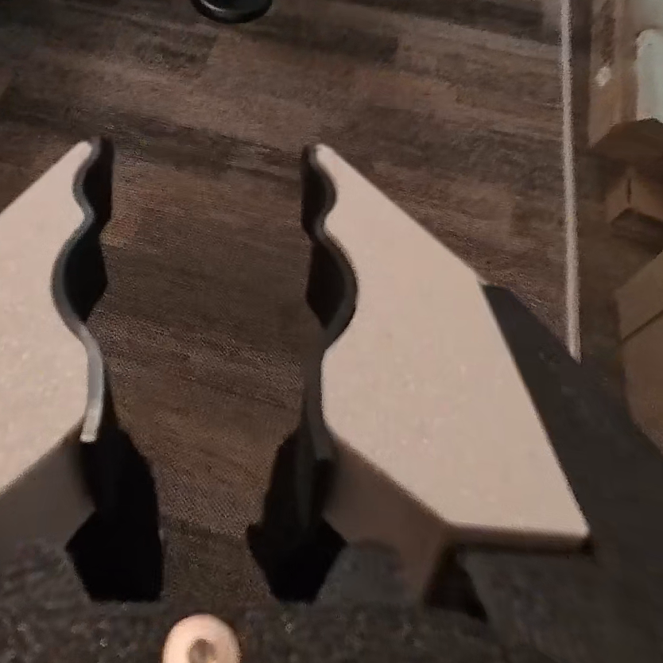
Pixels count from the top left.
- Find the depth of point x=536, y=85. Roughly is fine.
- The camera is 1.8m from point x=536, y=85.
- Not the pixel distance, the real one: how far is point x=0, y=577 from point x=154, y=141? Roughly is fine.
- About 1.6m.
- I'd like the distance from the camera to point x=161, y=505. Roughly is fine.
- Depth: 1.2m.
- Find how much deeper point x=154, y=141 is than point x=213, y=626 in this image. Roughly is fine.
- Point x=154, y=141 is farther by 1.5m.
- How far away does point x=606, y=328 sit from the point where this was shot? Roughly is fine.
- Roughly 1.5m.
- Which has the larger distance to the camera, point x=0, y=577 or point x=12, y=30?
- I think point x=12, y=30.
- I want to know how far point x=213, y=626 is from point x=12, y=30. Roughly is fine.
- I get 2.0m.
